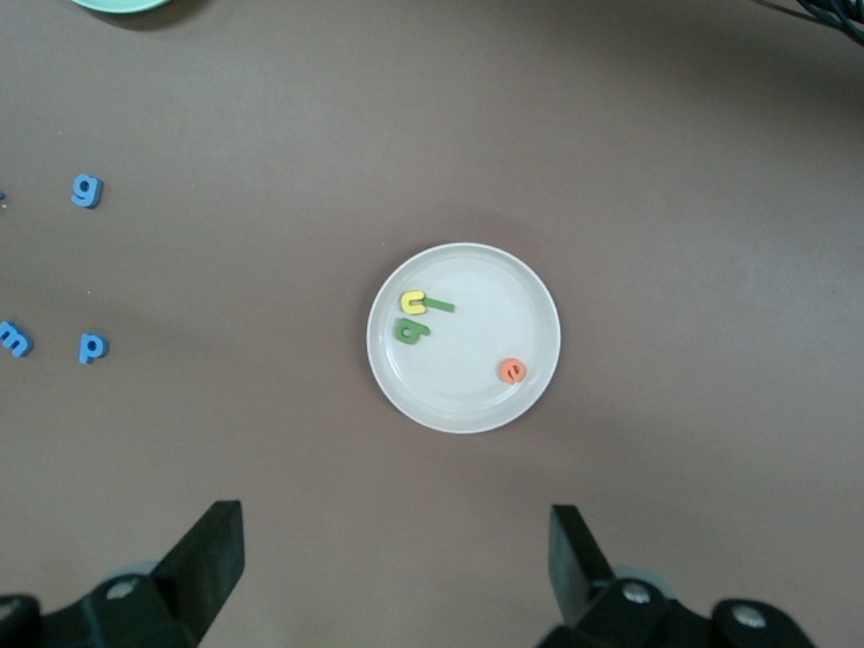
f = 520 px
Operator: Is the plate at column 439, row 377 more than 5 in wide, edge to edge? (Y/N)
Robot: Y
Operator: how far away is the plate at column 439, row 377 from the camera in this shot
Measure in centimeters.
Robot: Looking through the camera, the plate at column 439, row 377 is about 56 cm away.
